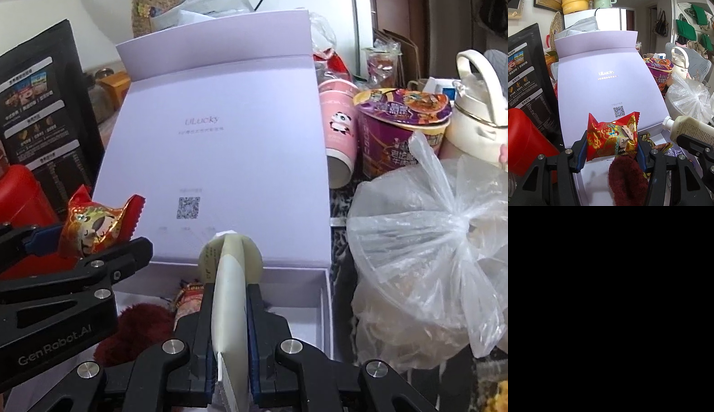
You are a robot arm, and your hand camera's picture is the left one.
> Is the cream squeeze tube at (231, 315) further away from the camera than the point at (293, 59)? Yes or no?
no
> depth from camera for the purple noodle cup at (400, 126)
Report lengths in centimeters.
27 cm
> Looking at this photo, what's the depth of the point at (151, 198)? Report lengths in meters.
0.23 m
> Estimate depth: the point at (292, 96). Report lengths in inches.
10 in
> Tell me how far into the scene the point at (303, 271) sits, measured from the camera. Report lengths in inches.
8 in
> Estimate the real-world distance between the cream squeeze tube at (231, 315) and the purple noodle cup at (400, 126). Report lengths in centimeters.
27 cm
